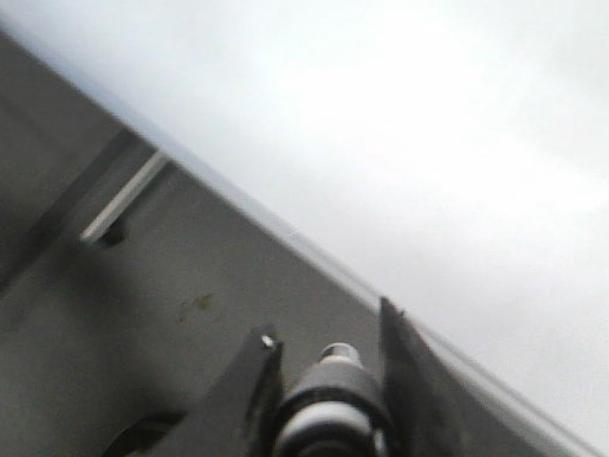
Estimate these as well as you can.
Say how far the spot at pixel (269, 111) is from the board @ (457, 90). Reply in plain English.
They're about 15.1 cm apart.
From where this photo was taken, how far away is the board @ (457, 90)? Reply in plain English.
Looks like 31.7 cm.
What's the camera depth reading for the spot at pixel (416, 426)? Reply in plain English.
Roughly 7.9 cm from the viewpoint.
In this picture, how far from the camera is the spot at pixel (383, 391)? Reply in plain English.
Approximately 9.0 cm.
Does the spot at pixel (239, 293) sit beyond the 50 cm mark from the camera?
Yep
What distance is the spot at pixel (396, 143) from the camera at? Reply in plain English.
About 36.0 cm from the camera.
